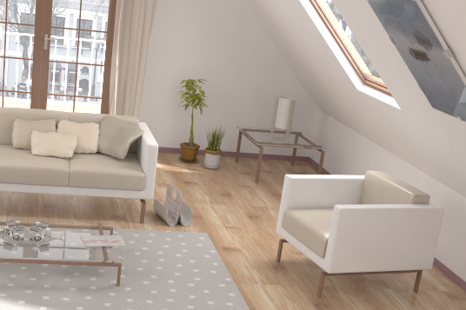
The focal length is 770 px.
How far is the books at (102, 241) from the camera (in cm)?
502.4
